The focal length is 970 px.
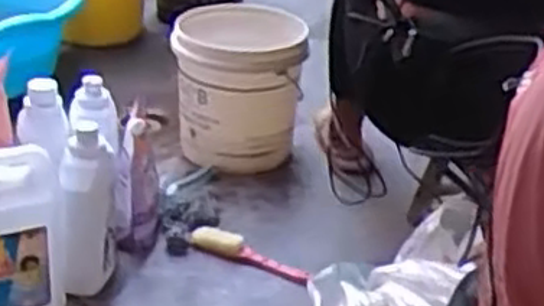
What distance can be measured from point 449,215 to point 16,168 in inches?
24.75

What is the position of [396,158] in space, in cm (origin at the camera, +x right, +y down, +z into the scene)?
(22.1, 0.9, 173.7)

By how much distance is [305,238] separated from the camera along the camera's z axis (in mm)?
1830

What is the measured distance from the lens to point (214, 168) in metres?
2.005

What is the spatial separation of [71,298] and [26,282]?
0.507 feet

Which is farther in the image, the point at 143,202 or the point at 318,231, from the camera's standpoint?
the point at 318,231

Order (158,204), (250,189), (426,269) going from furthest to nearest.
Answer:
(250,189), (158,204), (426,269)

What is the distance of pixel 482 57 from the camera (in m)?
1.493

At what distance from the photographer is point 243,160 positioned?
2006mm

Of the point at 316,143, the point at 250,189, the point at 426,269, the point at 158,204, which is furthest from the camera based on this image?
the point at 316,143

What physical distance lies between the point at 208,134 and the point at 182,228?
306mm

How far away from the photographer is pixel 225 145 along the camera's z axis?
198.9cm

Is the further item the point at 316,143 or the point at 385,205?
the point at 316,143

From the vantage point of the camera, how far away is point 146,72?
8.132 ft

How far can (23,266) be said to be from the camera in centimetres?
137.2

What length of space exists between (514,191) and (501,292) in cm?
8.7

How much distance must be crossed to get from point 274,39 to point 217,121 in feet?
0.754

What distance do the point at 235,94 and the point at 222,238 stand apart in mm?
337

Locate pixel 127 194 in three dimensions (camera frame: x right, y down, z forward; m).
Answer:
(-0.238, 0.068, 1.602)

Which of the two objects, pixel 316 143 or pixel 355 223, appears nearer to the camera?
pixel 355 223

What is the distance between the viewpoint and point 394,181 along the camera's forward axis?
1.752 meters

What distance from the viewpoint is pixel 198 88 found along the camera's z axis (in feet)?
6.431

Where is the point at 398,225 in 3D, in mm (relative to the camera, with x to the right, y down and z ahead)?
(233, 134, 1790)
